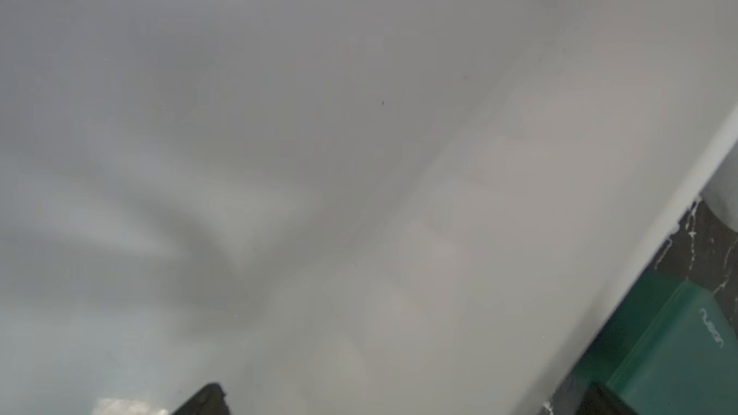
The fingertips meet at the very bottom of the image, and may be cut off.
- Fingertips to the white tub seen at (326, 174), what's the distance (cm)?
= 6.8
